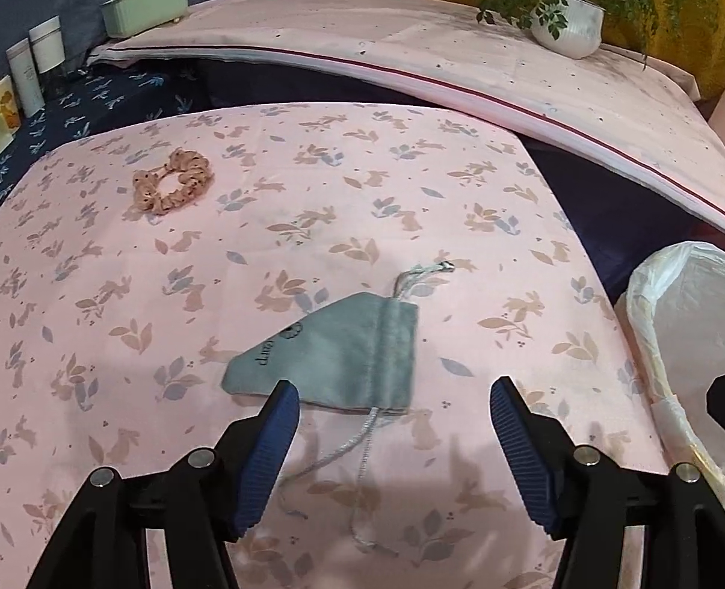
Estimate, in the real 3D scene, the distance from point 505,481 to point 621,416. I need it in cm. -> ~9.0 cm
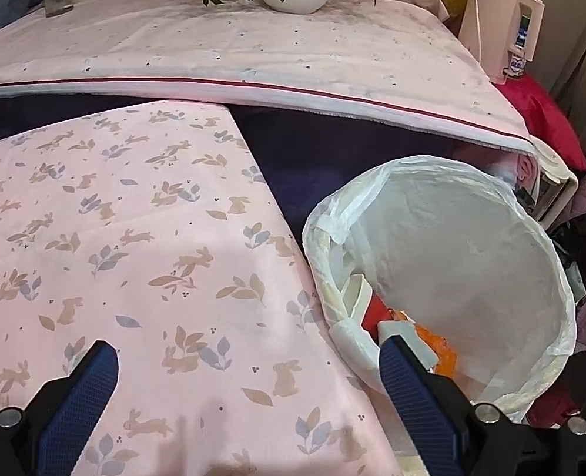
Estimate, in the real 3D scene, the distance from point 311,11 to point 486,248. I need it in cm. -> ~62.8 cm
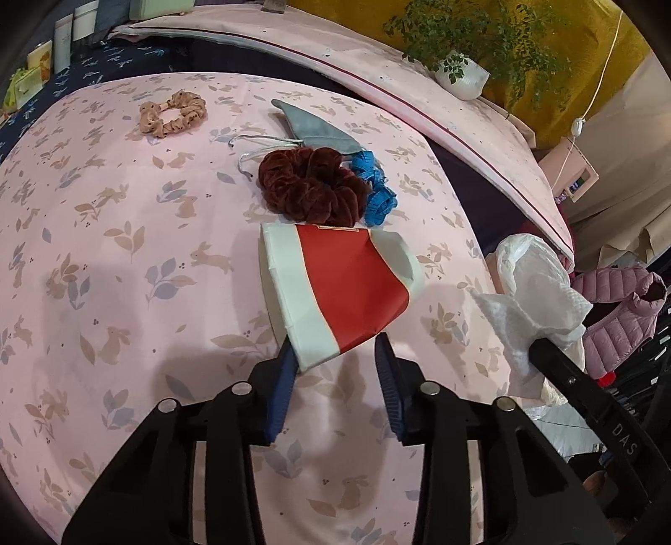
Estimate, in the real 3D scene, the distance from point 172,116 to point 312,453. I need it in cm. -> ~31.5 cm
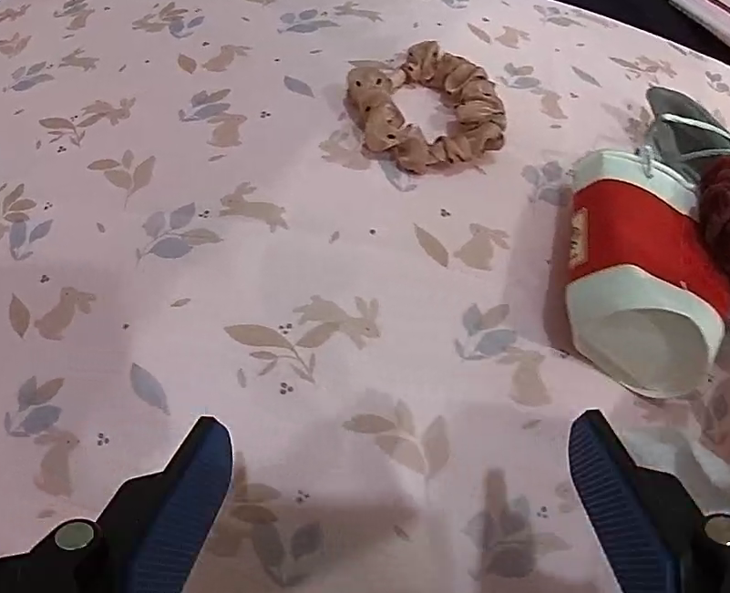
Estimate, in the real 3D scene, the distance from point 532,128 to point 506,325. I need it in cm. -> ~11.2 cm
